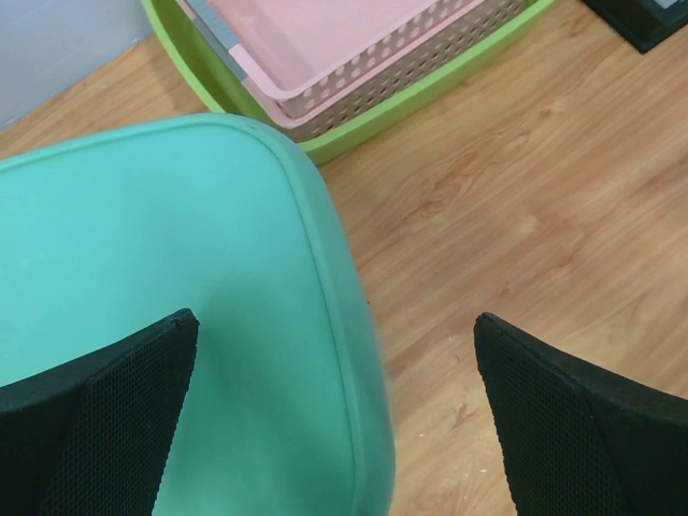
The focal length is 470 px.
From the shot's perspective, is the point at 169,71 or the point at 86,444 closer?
the point at 86,444

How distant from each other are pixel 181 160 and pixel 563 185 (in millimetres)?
371

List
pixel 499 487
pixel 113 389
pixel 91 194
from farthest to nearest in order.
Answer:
pixel 499 487 → pixel 91 194 → pixel 113 389

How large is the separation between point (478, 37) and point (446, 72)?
81 mm

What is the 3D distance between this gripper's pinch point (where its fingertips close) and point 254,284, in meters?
0.03

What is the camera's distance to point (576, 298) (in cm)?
39.9

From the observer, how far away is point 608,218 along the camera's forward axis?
41.7 cm

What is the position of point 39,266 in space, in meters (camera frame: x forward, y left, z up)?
(0.158, 0.106, -0.003)

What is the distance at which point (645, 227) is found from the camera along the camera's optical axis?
0.41m

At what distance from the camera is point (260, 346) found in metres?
0.15

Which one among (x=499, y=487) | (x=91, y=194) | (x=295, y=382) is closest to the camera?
(x=295, y=382)

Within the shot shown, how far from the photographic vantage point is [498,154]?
0.44m

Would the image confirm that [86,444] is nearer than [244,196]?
Yes

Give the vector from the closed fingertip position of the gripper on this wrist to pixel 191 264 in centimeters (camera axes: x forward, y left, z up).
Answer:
(0.6, 4.8, 1.8)

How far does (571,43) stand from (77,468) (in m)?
0.54

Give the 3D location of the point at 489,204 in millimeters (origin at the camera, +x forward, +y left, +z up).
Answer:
(427, -133, 49)

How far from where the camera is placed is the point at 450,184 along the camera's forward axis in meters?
0.43

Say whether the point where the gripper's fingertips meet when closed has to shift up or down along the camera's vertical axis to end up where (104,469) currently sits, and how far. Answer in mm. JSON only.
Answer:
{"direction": "down", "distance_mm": 22}

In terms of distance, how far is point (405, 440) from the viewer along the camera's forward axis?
37.7cm

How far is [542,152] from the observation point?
1.437ft

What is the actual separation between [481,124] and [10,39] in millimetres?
442

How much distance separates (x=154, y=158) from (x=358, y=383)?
0.11 meters

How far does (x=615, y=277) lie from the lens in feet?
1.32

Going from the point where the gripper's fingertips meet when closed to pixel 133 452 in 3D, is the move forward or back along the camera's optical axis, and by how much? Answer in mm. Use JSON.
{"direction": "back", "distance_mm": 45}

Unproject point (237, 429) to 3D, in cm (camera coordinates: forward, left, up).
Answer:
(14.2, 3.3, -5.3)

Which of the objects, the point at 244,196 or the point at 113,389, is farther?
the point at 244,196

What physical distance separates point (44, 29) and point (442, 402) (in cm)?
49.3
